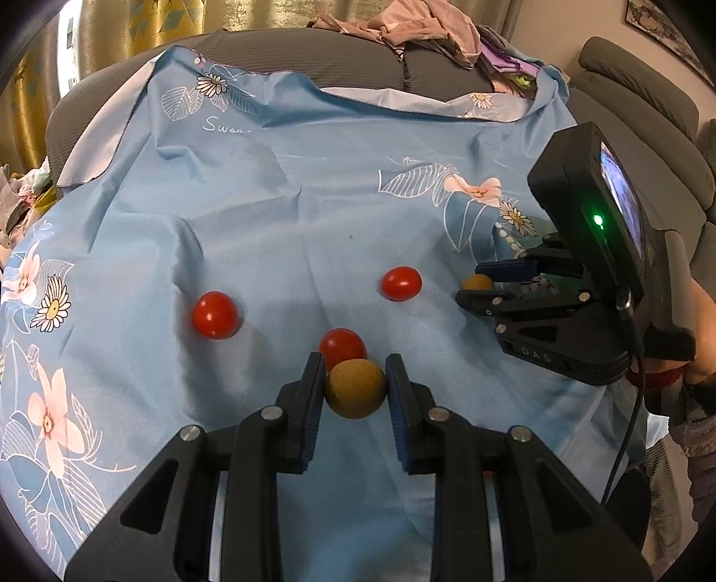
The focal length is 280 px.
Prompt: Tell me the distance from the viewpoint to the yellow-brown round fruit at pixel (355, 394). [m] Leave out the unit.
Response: 0.101

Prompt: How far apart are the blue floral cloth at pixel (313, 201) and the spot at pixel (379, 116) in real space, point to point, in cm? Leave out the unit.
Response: 36.5

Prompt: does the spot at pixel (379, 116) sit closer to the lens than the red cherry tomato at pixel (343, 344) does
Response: Nope.

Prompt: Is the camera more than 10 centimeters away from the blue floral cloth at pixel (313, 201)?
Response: Yep.

